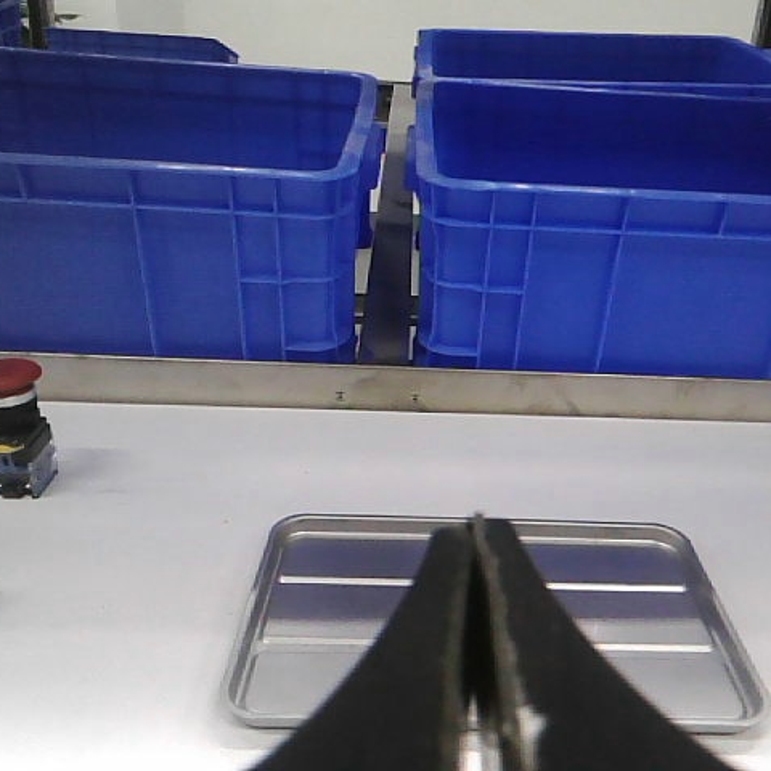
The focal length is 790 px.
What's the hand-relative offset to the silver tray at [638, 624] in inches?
Approximately 3.3 in to the right, 7.5 in down and 9.1 in forward.

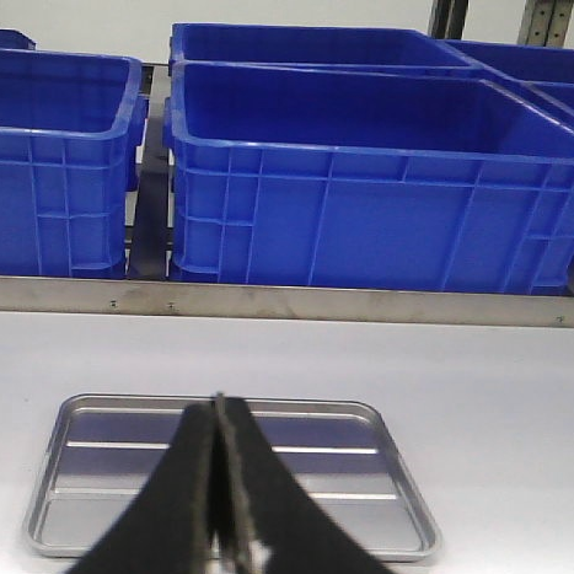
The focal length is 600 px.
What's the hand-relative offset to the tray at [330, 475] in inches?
Approximately 3.1 in to the right, 7.5 in down and 9.2 in forward.

